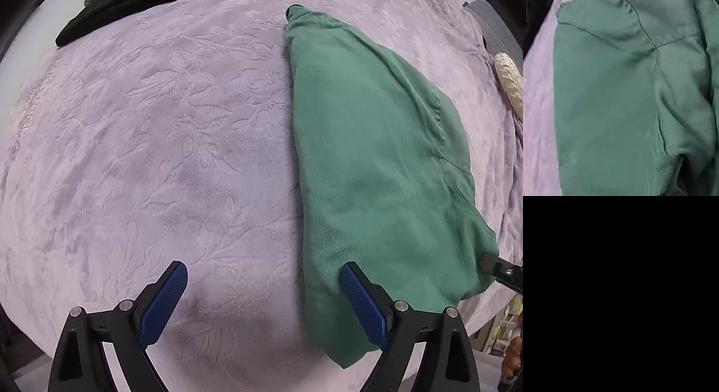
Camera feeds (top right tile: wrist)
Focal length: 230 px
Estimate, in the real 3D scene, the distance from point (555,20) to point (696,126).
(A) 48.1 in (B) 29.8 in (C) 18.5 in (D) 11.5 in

(C)

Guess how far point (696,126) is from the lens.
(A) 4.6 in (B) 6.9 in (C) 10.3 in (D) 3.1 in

(A)

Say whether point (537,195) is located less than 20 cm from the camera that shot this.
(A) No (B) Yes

(A)

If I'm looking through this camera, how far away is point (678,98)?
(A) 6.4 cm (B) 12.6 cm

(B)

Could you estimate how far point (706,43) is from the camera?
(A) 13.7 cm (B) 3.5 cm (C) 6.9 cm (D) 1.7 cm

(A)

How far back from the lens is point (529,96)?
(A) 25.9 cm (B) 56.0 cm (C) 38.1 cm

(B)

